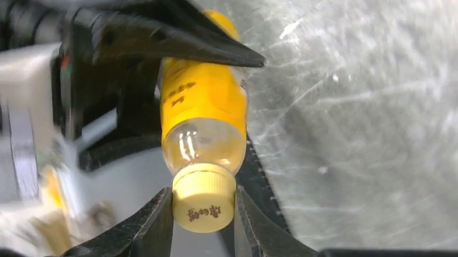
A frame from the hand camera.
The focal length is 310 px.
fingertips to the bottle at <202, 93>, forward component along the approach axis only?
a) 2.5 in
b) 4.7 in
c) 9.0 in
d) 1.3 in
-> a
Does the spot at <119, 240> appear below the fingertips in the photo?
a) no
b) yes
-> b
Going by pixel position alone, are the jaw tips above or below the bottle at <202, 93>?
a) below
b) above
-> a
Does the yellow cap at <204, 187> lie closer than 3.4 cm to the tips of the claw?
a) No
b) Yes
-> b
